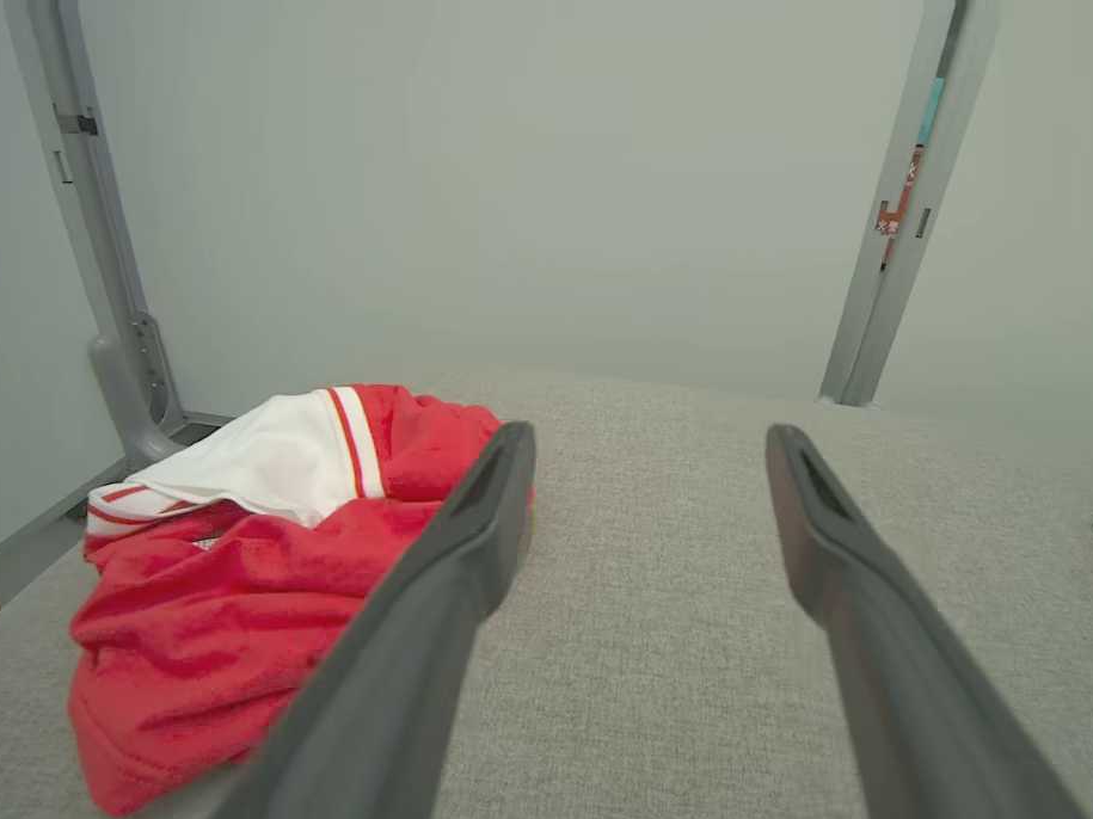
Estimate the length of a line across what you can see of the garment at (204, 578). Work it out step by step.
Physical size ≈ 18.1 cm
Edge pixels: (77, 745), (352, 387)
Apparent size = √((352 - 77)² + (745 - 387)²) = 451 px
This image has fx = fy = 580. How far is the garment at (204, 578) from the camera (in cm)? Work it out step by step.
Distance from the camera = focal length × physical size / apparent size = 580 × 18.1 / 451 = 23.3 cm
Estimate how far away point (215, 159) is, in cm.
70.9
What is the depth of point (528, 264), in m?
0.74
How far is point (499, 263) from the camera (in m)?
0.75
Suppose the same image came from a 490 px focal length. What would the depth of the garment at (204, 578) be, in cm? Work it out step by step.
Distance from the camera = focal length × physical size / apparent size = 490 × 18.1 / 451 = 19.7 cm
